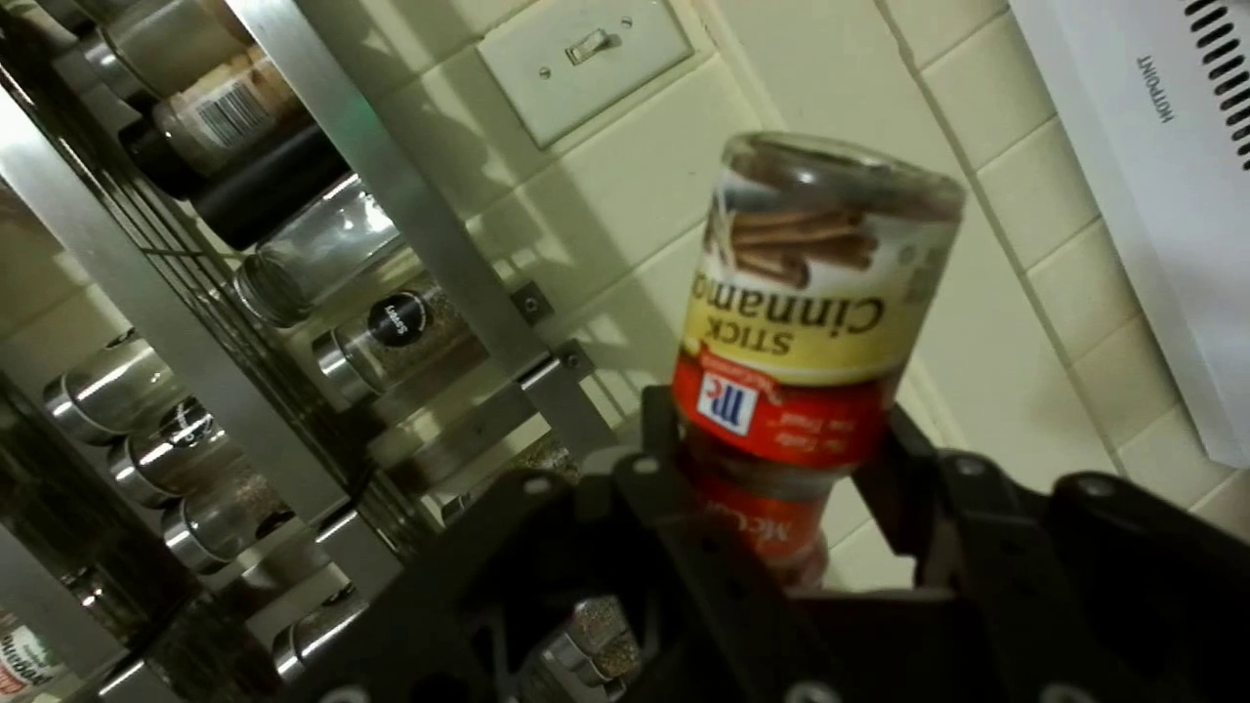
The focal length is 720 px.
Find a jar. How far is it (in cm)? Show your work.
Pixel: (119, 387)
Edge pixels: (88, 358), (134, 428)
Apparent span = sqrt((134 - 88)^2 + (428 - 358)^2) = 84 px
True span: about 4.3 cm
Distance from the camera = focal length * true span / apparent span = 720 * 4.3 / 84 = 36.9 cm
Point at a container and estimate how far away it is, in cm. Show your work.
Pixel: (171, 457)
Edge pixels: (148, 423), (193, 489)
Apparent span = sqrt((193 - 148)^2 + (489 - 423)^2) = 80 px
True span: about 4.2 cm
Distance from the camera = focal length * true span / apparent span = 720 * 4.2 / 80 = 37.8 cm
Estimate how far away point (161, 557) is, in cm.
41.7
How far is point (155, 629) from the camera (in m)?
0.370
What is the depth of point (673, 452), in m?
0.134
